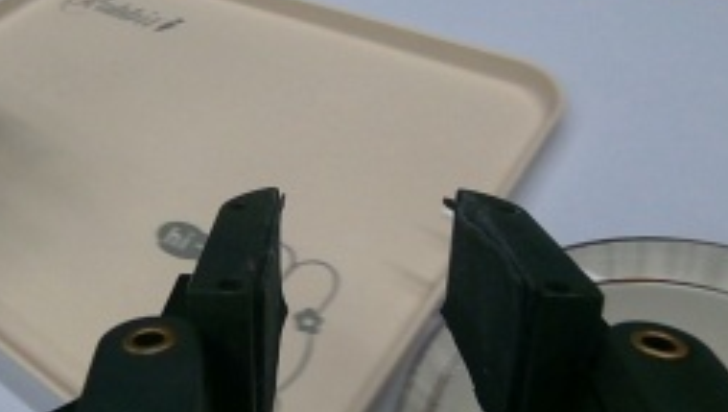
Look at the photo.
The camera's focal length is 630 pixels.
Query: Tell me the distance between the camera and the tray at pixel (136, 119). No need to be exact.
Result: Roughly 34 centimetres.
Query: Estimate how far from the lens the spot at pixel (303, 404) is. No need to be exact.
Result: Roughly 22 centimetres from the viewpoint.
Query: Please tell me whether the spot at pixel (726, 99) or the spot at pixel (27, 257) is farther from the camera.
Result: That would be the spot at pixel (726, 99).
